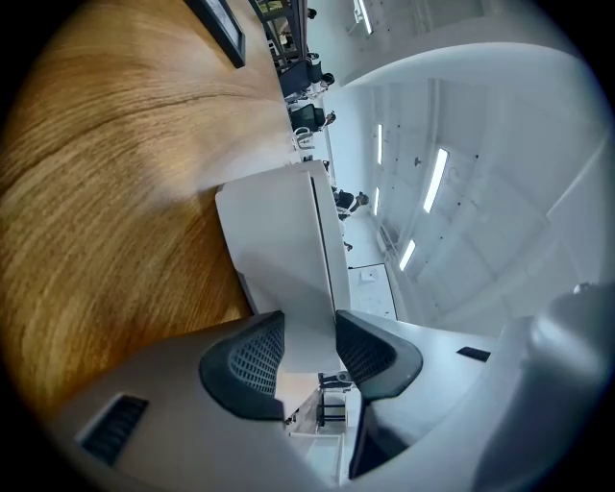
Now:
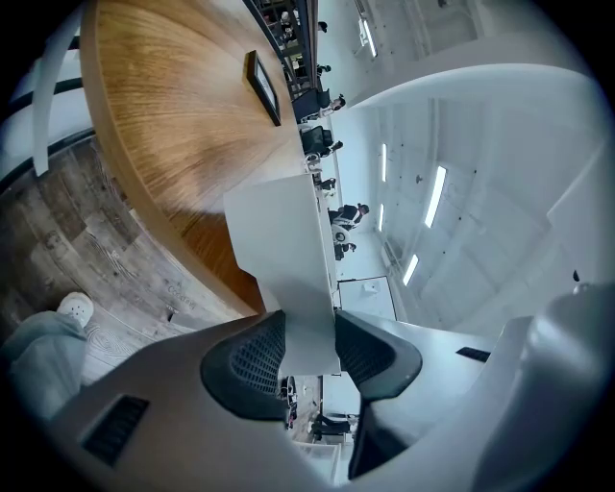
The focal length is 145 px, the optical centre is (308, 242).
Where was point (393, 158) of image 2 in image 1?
[389, 139]
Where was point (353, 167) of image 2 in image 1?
[347, 150]
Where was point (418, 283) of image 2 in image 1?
[414, 268]
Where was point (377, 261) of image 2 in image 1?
[372, 247]
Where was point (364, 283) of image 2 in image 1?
[362, 272]
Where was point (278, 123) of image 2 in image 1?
[239, 62]
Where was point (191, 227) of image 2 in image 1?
moved
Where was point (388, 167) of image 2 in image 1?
[384, 149]
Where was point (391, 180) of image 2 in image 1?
[387, 162]
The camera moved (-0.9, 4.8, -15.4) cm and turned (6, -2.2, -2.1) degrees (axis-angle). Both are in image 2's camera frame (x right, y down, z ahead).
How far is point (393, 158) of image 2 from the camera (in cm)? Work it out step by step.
Match in image 1: (389, 139)
Lens distortion: too large to triangulate
Estimated depth ≈ 422.5 cm
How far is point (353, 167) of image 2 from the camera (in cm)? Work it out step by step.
Match in image 1: (347, 150)
Lens distortion: too large to triangulate
Estimated depth ≈ 523.0 cm
